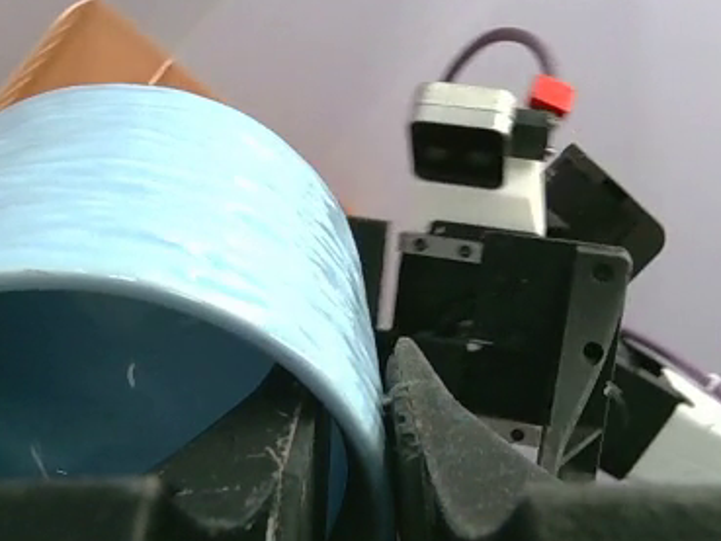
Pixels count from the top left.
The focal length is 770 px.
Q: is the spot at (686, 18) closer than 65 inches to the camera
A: Yes.
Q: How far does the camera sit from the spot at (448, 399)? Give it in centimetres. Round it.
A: 11
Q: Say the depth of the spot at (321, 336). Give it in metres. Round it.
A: 0.11
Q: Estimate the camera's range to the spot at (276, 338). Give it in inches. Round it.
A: 4
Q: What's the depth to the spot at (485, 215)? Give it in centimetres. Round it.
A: 34
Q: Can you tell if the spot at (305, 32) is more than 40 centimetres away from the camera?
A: Yes.
